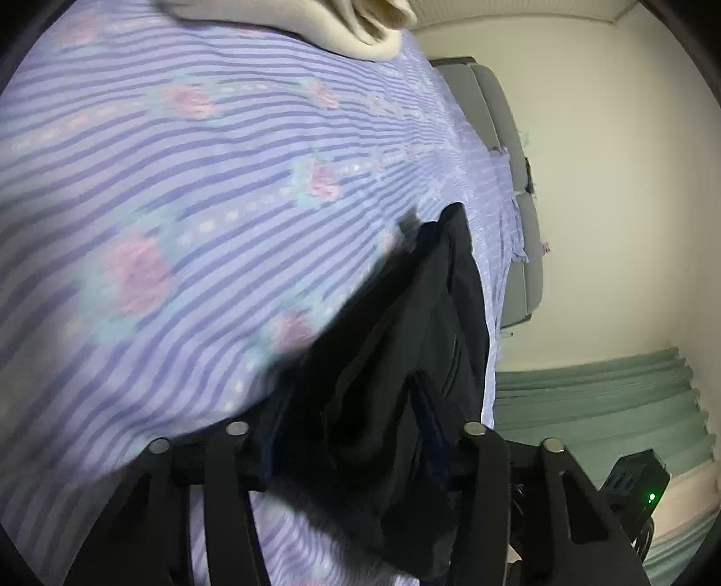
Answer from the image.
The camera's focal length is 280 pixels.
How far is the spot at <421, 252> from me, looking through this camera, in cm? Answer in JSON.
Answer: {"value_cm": 17.5}
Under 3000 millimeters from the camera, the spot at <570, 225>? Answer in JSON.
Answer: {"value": true}
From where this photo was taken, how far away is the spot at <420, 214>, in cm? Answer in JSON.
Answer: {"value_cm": 24.2}
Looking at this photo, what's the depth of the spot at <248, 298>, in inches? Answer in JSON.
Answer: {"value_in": 3.3}
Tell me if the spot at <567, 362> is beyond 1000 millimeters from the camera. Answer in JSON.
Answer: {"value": true}
